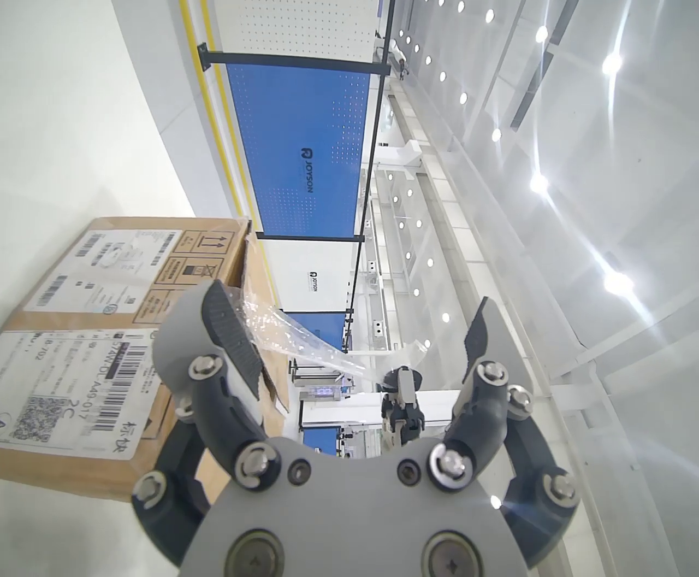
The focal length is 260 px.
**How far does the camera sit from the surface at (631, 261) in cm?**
Estimated at 347 centimetres.

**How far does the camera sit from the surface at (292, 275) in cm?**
Estimated at 326 centimetres.

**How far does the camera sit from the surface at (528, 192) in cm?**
Estimated at 525 centimetres.

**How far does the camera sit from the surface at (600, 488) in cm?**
Estimated at 391 centimetres.

